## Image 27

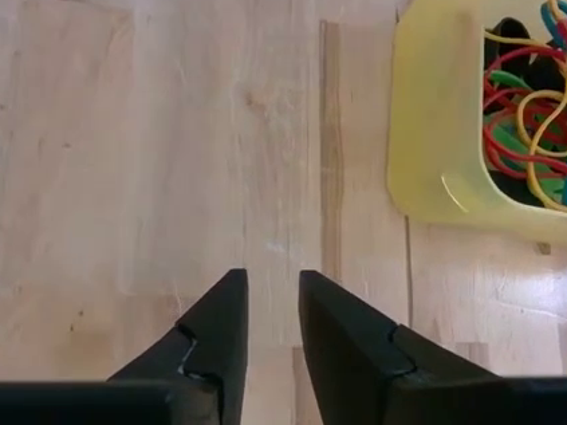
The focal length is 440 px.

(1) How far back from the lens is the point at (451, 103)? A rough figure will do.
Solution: about 17 centimeters
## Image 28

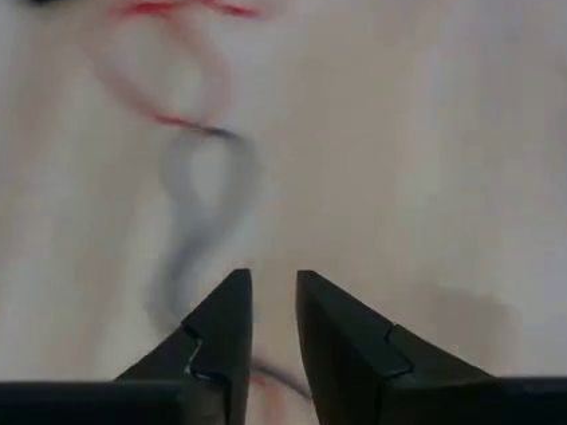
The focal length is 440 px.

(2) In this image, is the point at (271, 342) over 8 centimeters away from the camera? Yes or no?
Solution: yes
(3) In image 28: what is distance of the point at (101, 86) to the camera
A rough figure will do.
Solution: about 16 centimeters
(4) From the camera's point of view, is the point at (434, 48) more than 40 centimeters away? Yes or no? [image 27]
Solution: no
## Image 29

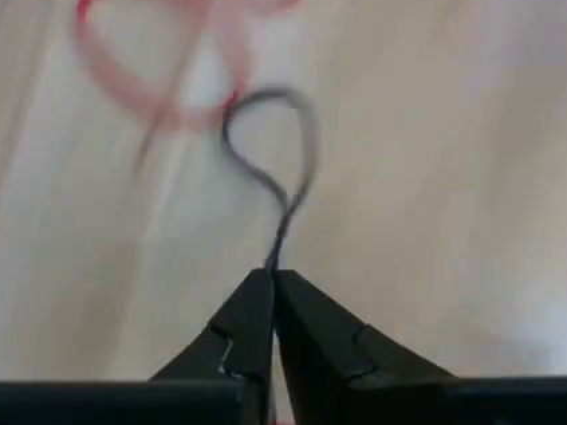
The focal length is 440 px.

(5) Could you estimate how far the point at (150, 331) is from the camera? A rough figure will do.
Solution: about 12 centimeters
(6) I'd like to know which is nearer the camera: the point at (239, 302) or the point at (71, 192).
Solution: the point at (239, 302)
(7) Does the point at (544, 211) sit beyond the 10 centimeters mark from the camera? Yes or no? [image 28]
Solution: yes
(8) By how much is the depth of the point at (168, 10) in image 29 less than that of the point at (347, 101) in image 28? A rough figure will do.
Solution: 4 centimeters
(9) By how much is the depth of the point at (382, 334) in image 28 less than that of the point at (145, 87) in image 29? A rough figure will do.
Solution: 5 centimeters
